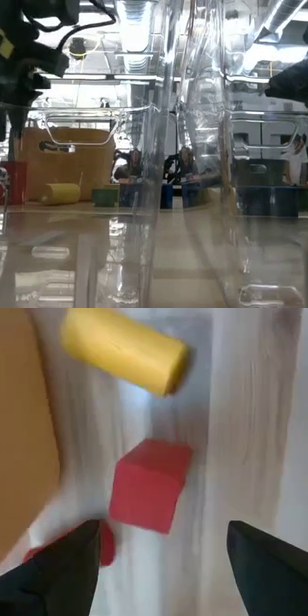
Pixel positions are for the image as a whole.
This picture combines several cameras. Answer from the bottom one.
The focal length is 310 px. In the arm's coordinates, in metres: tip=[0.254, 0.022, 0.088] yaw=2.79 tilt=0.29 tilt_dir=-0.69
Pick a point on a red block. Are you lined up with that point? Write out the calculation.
Red block: at (151, 483)
Where the gripper would land: (180, 504)
Gap right in the image ≈ -0.013 m
Gap up in the image ≈ 0.010 m
Image right, in the arm's axes = (cos(yaw), sin(yaw)) = (cos(2.79), sin(2.79)) = (-0.939, 0.344)
Image up, in the arm's axes = (-sin(yaw), cos(yaw)) = (-0.344, -0.939)
Move = gap right × image right + gap up × image up = -0.013 × (-0.939, 0.344) + 0.010 × (-0.344, -0.939) = (0.009, -0.014) m
New position = tip + move = (0.254, 0.022) + (0.009, -0.014) = (0.263, 0.008) m
Distance to move = √(0.009² + (-0.014)²) = 0.017 m
Lined up (within 0.02 m)? 0.017 < 0.02, so yes
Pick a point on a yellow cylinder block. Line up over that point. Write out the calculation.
Yellow cylinder block: at (123, 351)
Where the gripper would land: (180, 504)
Gap right in the image ≈ -0.033 m
Gap up in the image ≈ 0.071 m
Image right, in the arm's axes = (cos(yaw), sin(yaw)) = (cos(2.79), sin(2.79)) = (-0.939, 0.344)
Image up, in the arm's axes = (-sin(yaw), cos(yaw)) = (-0.344, -0.939)
Move = gap right × image right + gap up × image up = -0.033 × (-0.939, 0.344) + 0.071 × (-0.344, -0.939) = (0.007, -0.078) m
New position = tip + move = (0.254, 0.022) + (0.007, -0.078) = (0.261, -0.056) m
Distance to move = √(0.007² + (-0.078)²) = 0.078 m
Lined up to begin with (within 0.02 m)? 0.078 ≥ 0.02, so no
